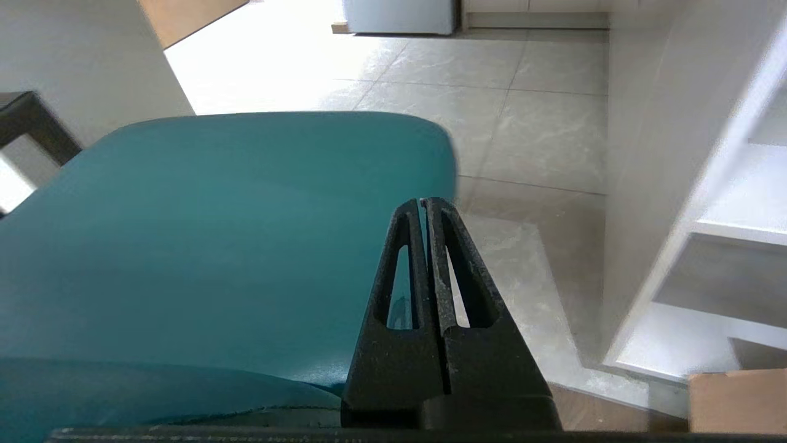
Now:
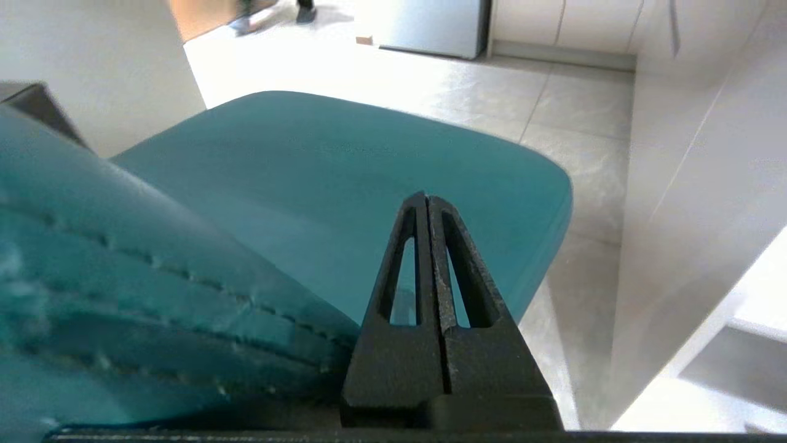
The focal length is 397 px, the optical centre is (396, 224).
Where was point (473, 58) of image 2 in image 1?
[450, 33]
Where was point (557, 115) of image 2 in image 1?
[536, 80]
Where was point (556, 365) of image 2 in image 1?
[554, 311]
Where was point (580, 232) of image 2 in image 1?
[567, 188]
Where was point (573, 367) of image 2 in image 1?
[570, 311]
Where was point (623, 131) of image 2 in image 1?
[602, 88]
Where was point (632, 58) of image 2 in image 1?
[604, 16]
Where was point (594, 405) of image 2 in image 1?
[593, 342]
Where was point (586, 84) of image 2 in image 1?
[563, 47]
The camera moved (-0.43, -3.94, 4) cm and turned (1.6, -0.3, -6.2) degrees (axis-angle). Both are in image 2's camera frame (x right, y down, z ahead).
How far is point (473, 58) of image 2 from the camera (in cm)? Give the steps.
In image 1: (450, 33)
Lens distortion: small
Corrected for the turn = (450, 33) rotated by (-1.6, 0.3, 6.2) degrees = (471, 53)
Disparity in y = 53 - 58 = -5 px, too small to triangulate
Depth by eye ≈ 196.2 cm
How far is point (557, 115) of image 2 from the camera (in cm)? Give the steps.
In image 1: (536, 80)
Lens distortion: small
Corrected for the turn = (536, 80) rotated by (-1.6, 0.3, 6.2) degrees = (551, 108)
Disparity in y = 108 - 115 = -7 px, too small to triangulate
Depth by eye ≈ 152.1 cm
